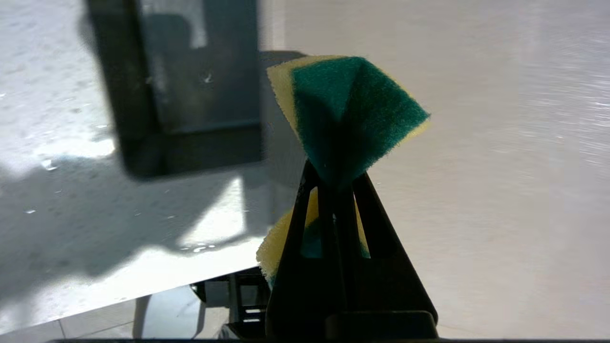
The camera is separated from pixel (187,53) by 10.1 inches.
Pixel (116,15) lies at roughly 8.7 inches from the camera.
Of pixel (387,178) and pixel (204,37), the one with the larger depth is pixel (387,178).
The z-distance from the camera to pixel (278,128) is 11.2 inches.
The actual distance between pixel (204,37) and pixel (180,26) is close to 0.8 inches.
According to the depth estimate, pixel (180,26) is 9.6 inches from the camera.
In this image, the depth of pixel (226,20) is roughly 9.9 inches.
